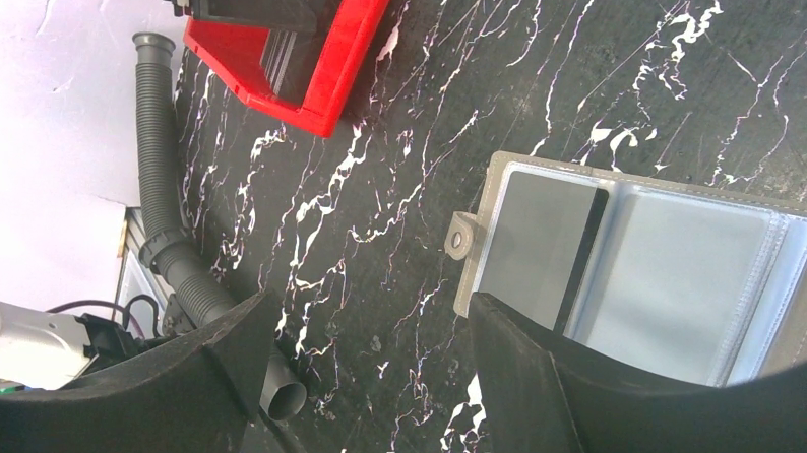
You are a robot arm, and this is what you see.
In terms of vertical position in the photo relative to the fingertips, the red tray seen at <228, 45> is further up.
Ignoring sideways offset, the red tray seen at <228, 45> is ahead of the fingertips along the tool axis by 31.3cm.
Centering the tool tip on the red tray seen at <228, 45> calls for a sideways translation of 12.8cm to the left.
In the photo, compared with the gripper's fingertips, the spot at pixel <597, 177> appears higher.
